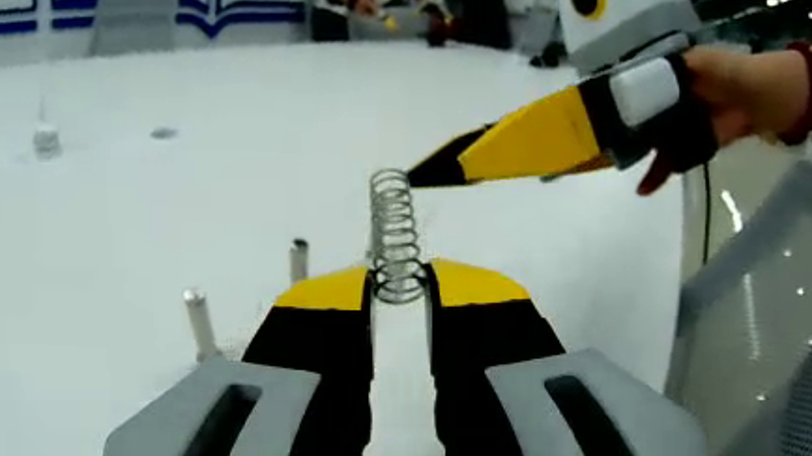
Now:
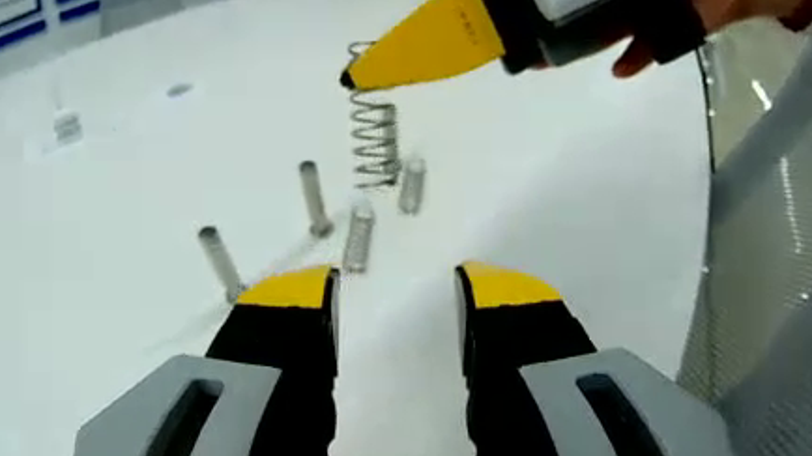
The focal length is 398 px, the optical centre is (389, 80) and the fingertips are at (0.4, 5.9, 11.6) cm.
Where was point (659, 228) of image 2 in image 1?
[627, 333]
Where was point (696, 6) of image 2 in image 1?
[714, 123]
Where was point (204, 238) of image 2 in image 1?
[191, 305]
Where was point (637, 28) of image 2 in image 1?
[662, 142]
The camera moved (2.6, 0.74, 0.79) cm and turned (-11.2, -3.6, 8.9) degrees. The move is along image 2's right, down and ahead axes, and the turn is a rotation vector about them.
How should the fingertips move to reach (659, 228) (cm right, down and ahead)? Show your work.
In image 1: (627, 333)
Lens distortion: too large to triangulate
Depth: about 22.5 cm
Right of the camera: about 19.6 cm
Down from the camera: about 10.8 cm
Offset = (right, down, depth) - fingertips = (19.6, 10.8, 22.5) - (0.4, 5.9, 11.6) = (19.2, 4.9, 10.9) cm
Between the fingers? no
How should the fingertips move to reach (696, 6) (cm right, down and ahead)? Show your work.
In image 1: (714, 123)
Lens distortion: too large to triangulate
Depth: about 15.6 cm
Right of the camera: about 15.7 cm
Down from the camera: about -3.8 cm
Offset = (right, down, depth) - fingertips = (15.7, -3.8, 15.6) - (0.4, 5.9, 11.6) = (15.3, -9.7, 4.0) cm
Between the fingers? no
